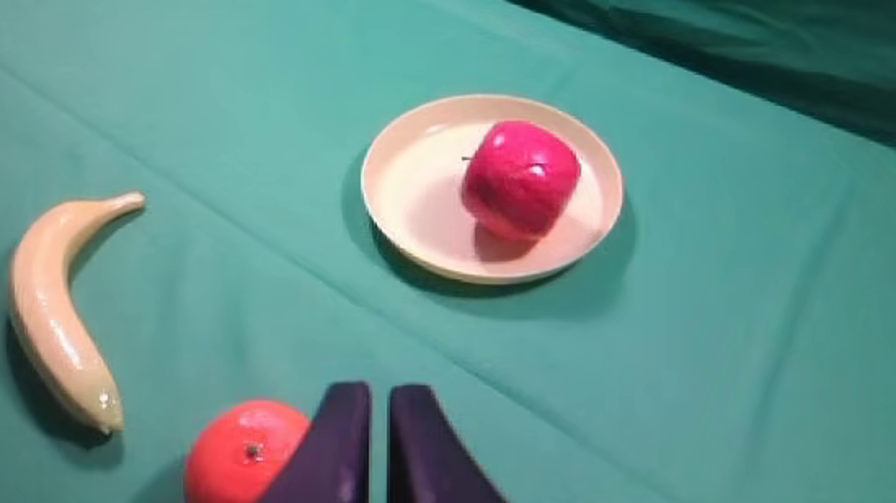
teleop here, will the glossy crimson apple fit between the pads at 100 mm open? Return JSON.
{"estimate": true}
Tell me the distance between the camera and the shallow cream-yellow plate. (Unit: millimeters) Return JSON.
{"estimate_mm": 594}
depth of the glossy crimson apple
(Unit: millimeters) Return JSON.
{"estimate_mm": 502}
